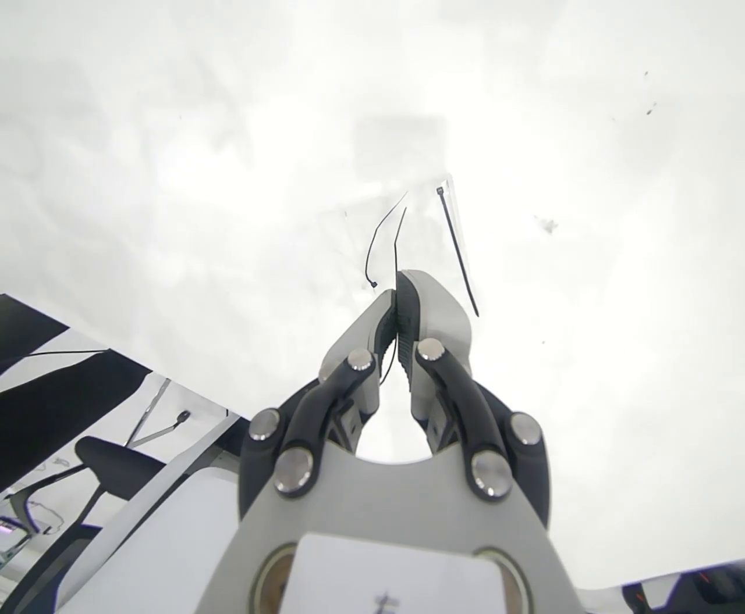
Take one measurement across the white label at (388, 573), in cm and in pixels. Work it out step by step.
True size ≈ 3.6 cm
Endpoints: (290, 573), (500, 573)
Apparent size = 500 - 290 = 210 px
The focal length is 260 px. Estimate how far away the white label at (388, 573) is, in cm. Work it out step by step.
Distance from the camera = focal length × true size / apparent size = 260 × 3.6 / 210 = 4.5 cm
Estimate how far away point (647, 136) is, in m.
0.159
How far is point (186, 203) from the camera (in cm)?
23.6
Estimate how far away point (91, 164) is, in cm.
23.4
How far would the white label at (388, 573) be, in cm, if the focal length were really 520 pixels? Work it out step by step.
Distance from the camera = focal length × true size / apparent size = 520 × 3.6 / 210 = 8.9 cm
